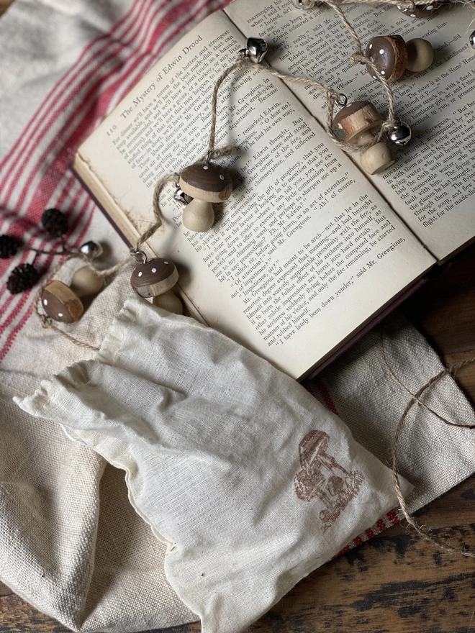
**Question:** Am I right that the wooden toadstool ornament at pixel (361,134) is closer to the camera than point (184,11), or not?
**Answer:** yes

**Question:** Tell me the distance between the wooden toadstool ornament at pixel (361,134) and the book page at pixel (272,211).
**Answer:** 63 millimetres

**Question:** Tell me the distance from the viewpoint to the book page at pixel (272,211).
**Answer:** 491 millimetres

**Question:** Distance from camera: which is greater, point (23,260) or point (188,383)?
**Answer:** point (23,260)

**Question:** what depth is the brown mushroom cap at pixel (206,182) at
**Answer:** 480 millimetres

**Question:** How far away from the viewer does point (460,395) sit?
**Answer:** 506 millimetres

